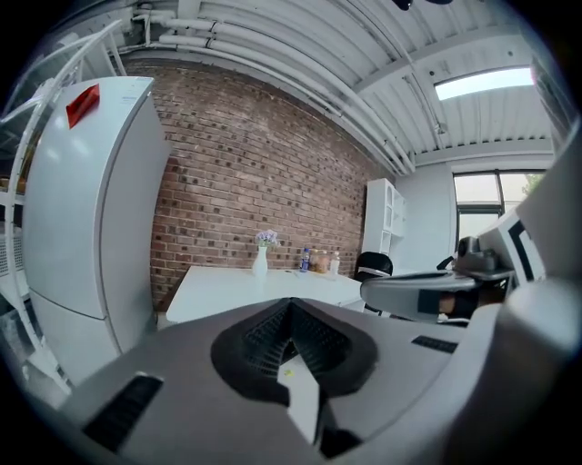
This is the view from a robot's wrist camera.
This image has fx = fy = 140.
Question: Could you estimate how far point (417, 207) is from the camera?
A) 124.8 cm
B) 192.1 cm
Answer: B

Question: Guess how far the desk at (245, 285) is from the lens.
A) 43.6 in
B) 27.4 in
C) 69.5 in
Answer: B

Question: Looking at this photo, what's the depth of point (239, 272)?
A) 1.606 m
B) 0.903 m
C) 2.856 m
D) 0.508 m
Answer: B

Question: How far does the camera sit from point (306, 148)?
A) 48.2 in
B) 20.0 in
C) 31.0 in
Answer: A

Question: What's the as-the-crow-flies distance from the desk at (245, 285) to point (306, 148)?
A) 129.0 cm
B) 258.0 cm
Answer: A

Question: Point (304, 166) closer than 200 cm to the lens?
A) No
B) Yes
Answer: B

